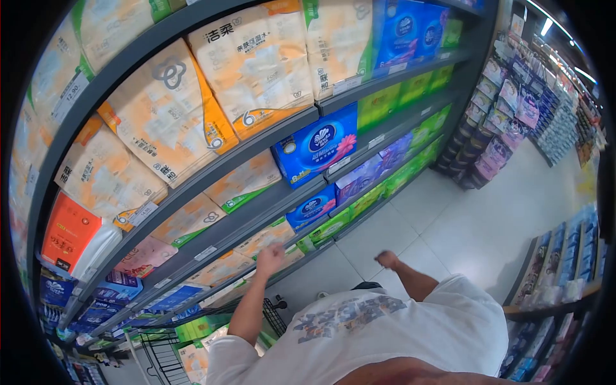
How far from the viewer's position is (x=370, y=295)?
387 mm

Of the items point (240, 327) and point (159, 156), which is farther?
point (240, 327)

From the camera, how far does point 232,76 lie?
29.0cm

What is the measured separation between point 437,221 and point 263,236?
4.673 ft

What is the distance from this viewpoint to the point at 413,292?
1.474 ft

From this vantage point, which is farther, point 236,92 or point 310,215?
point 310,215

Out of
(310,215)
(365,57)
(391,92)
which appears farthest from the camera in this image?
(310,215)

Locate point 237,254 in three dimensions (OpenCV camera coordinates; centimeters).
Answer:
(-33.9, 26.9, 81.9)

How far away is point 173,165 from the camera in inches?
13.47

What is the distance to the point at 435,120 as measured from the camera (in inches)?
40.76

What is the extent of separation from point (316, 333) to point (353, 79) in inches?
22.50

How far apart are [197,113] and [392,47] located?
1.695 ft

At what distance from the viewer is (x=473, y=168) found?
1.257 meters

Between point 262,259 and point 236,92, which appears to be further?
point 262,259

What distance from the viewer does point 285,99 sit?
1.317 ft

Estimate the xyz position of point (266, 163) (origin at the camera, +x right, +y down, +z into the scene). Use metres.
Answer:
(-0.156, -0.106, 0.657)

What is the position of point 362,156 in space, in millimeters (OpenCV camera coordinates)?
(210, -160, 807)

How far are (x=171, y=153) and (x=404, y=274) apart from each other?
67.9cm

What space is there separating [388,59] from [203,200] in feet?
2.430

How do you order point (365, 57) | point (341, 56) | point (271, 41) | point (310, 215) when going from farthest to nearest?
point (310, 215) > point (365, 57) > point (341, 56) > point (271, 41)

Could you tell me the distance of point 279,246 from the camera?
23.55 inches

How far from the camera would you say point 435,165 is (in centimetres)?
162.2

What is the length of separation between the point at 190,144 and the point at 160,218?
20.8 cm
